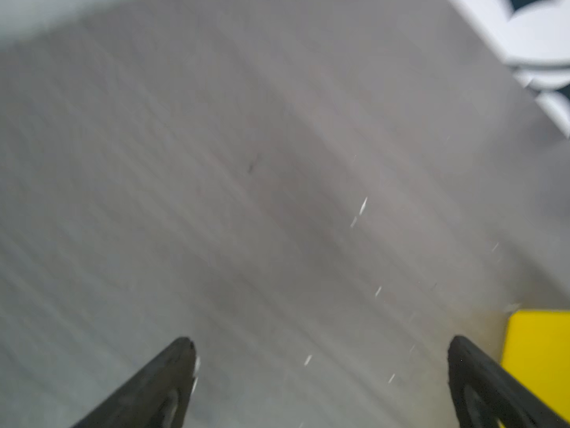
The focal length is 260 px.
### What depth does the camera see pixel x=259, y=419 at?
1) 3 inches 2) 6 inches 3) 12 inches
2) 6 inches

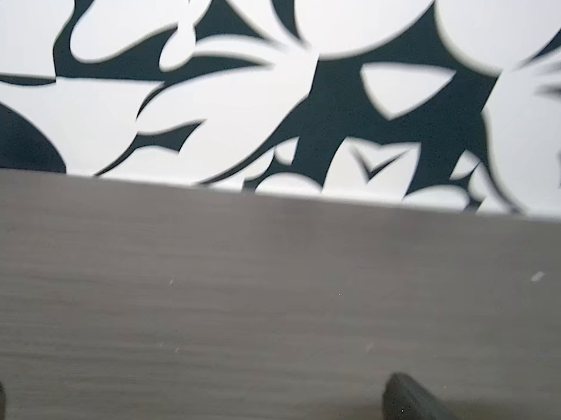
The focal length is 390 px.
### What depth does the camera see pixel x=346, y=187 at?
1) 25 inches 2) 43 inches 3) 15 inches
1) 25 inches

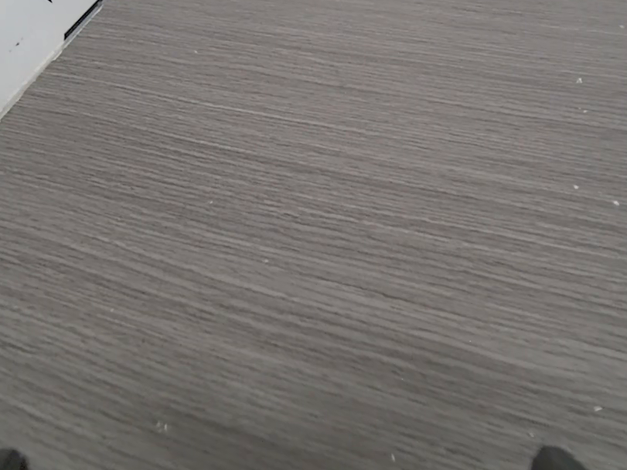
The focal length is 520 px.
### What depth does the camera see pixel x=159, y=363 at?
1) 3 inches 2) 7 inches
2) 7 inches

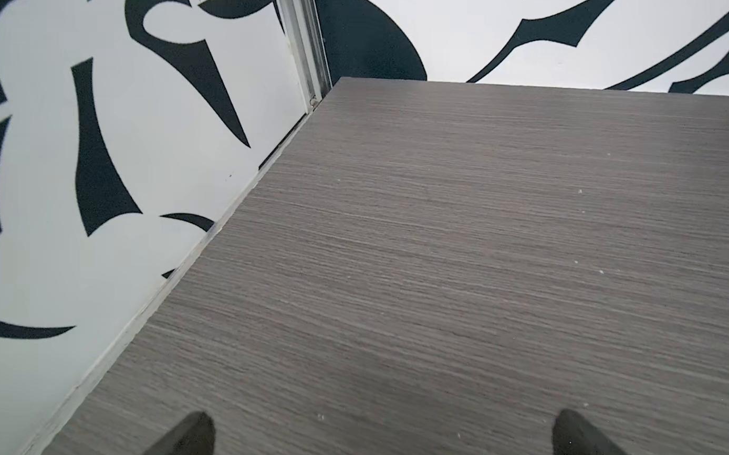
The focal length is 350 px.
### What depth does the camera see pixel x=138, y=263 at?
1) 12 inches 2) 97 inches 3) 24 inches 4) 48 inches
1) 12 inches

